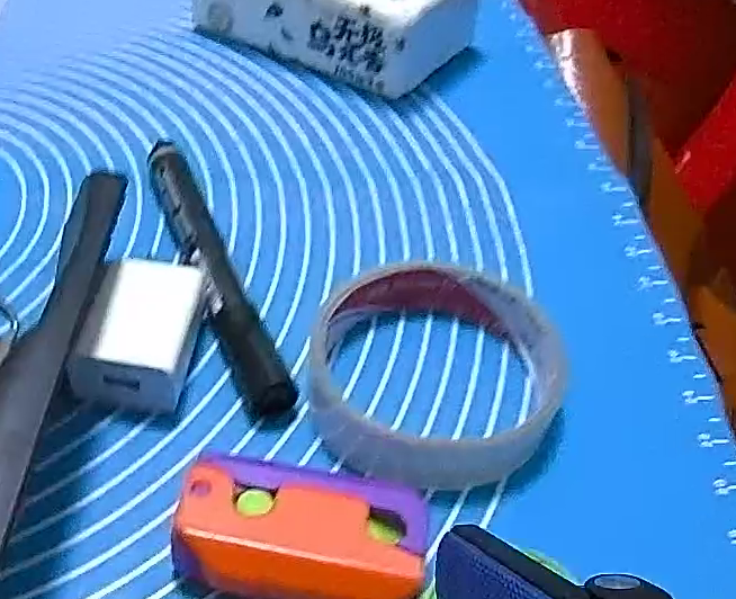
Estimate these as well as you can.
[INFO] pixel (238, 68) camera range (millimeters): 425
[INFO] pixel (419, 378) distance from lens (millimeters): 289
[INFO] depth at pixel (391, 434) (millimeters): 248
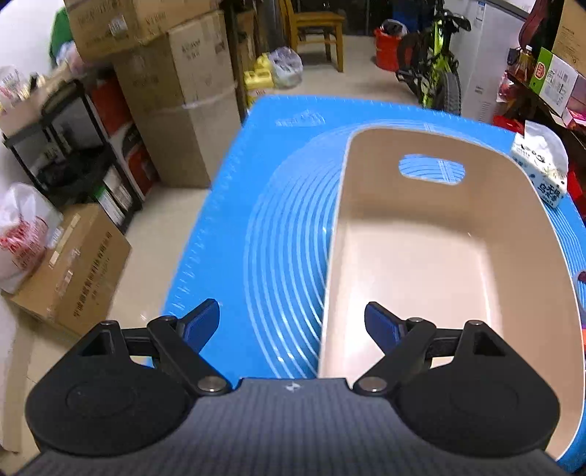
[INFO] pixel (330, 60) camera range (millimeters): 1886
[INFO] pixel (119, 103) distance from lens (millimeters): 719
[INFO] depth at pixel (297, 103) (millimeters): 505
